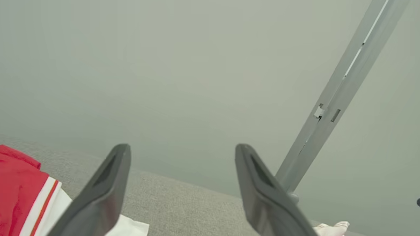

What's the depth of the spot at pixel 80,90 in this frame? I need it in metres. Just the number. 0.618
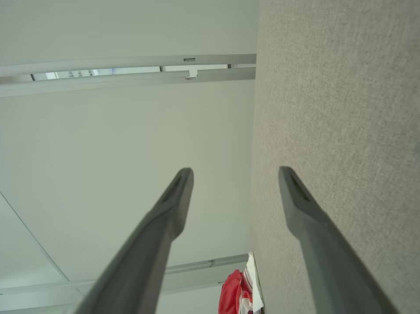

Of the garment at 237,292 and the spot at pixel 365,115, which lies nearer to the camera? spot at pixel 365,115
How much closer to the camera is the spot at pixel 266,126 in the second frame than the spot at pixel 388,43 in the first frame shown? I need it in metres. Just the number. 0.332
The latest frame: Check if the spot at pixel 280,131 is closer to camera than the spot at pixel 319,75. No
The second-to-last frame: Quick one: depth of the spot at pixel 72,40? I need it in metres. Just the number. 0.577
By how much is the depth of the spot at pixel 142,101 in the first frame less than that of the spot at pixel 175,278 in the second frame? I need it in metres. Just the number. 0.523
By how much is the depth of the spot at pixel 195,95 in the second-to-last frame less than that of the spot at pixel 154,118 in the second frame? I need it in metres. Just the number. 0.111
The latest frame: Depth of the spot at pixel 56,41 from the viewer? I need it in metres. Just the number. 0.623
